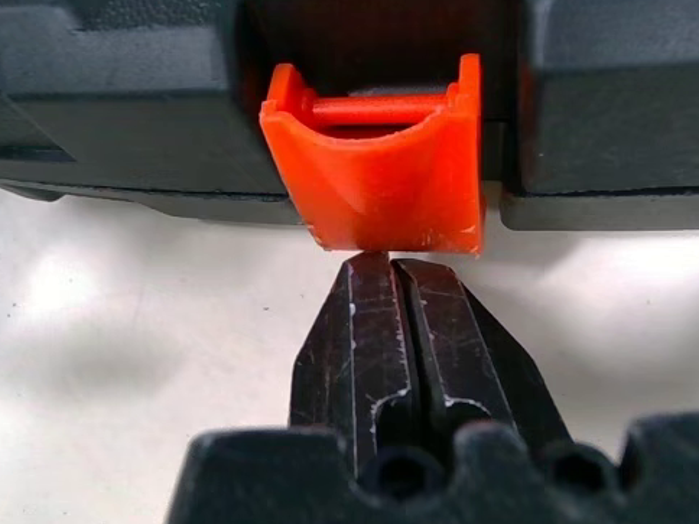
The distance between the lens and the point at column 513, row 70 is 2.8 in.
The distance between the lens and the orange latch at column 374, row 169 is 2.9 in.
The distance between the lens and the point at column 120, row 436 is 4.9 in.
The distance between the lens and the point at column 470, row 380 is 2.7 in.
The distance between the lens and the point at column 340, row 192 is 3.2 in.
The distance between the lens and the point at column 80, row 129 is 3.3 in.
